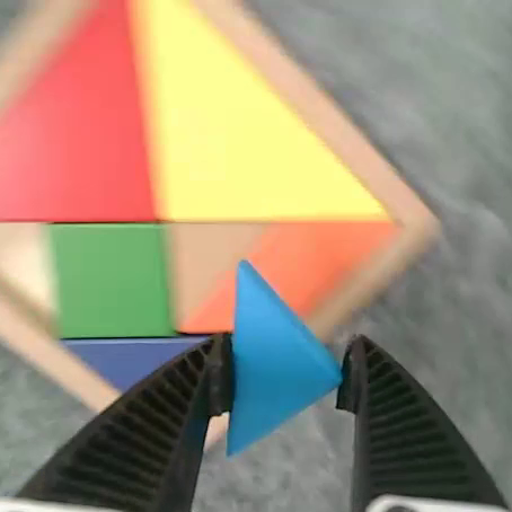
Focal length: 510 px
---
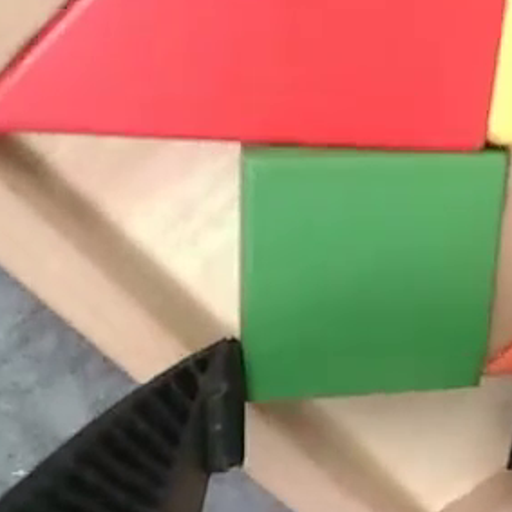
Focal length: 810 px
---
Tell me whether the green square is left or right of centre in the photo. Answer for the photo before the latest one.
left
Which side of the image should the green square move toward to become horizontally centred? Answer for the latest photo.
left
